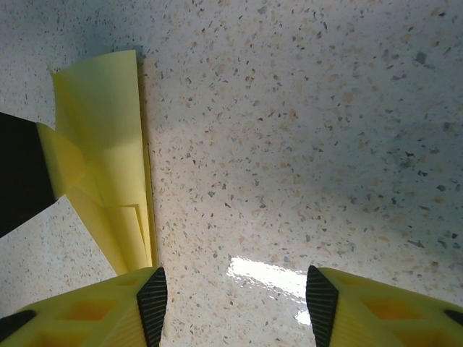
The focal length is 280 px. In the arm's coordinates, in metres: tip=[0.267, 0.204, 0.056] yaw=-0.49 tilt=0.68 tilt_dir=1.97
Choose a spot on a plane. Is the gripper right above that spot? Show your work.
Plane: pixel (109, 167)
Going straight down, the gripper lands at: (291, 244)
Offset right in the image ≈ -0.131 m
Offset up in the image ≈ 0.037 m
Image right, in the arm's axes = (cos(yaw), sin(yaw)) = (cos(-0.49), sin(-0.49)) = (0.882, -0.471)
Image up, in the arm's axes = (-sin(yaw), cos(yaw)) = (0.471, 0.882)
Move = offset right × image right + offset up × image up = -0.131 × (0.882, -0.471) + 0.037 × (0.471, 0.882) = (-0.098, 0.094) m
Target = tip + move = (0.267, 0.204) + (-0.098, 0.094) = (0.169, 0.298) m
Length of the move = √((-0.098)² + 0.094²) = 0.136 m
Lined up (within 0.02 m)? 0.136 ≥ 0.02, so no
